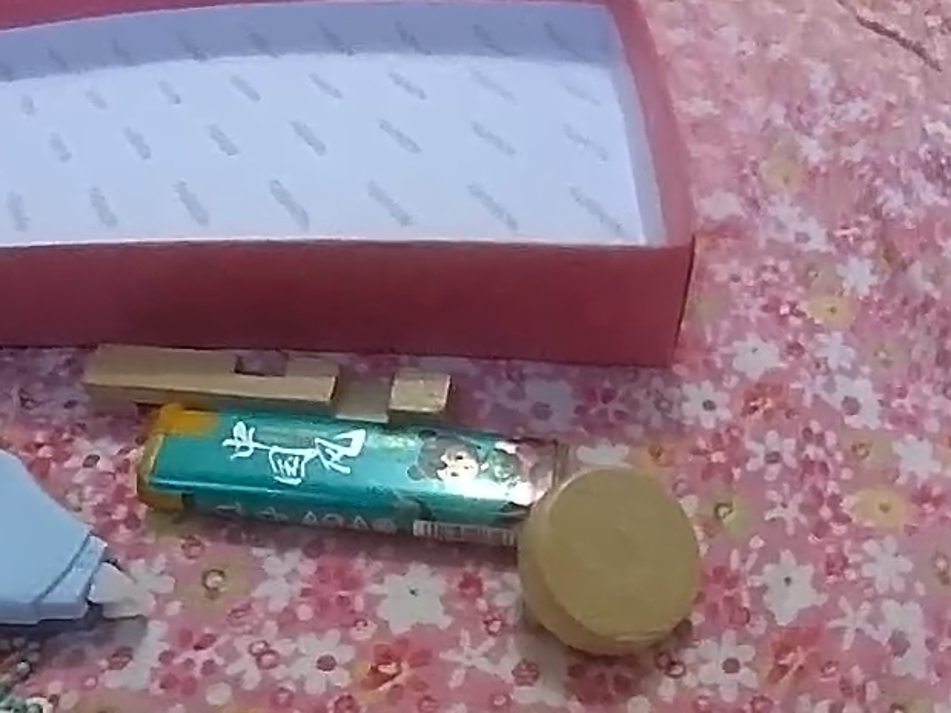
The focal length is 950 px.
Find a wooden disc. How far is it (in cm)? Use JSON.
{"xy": [610, 550], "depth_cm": 15.0}
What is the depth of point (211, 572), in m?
0.174
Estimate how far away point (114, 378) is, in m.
0.192
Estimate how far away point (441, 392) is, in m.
0.181
